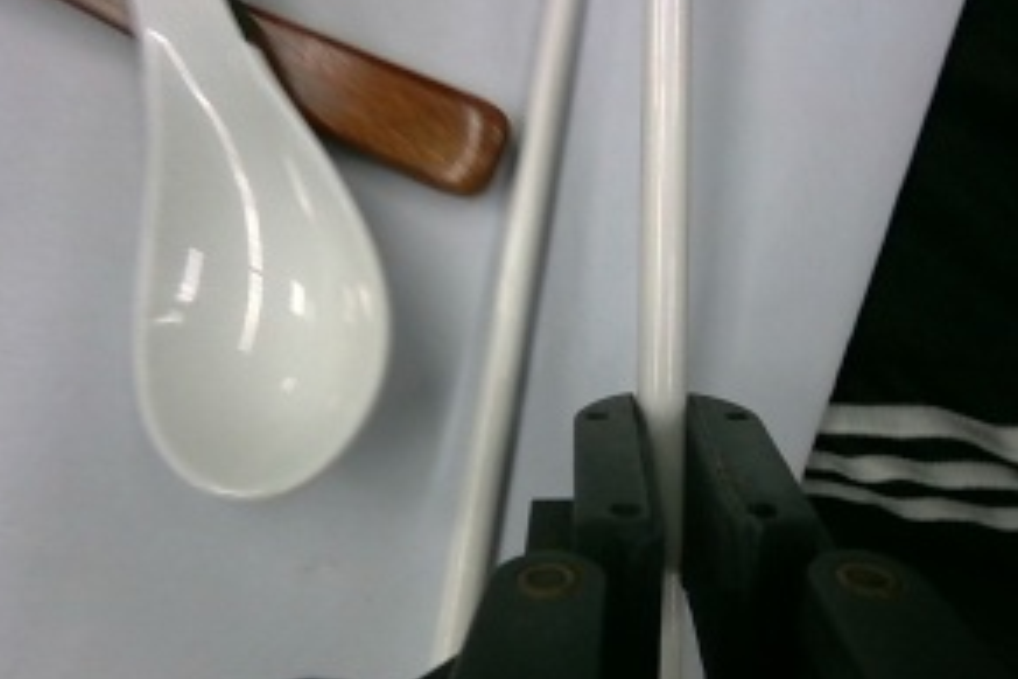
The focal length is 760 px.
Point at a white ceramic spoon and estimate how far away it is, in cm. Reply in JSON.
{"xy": [260, 306], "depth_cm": 11.6}
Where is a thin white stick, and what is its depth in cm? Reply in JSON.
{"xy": [519, 274], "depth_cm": 12.8}
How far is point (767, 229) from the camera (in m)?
0.13
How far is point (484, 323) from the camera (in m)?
0.13
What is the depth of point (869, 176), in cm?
12.6
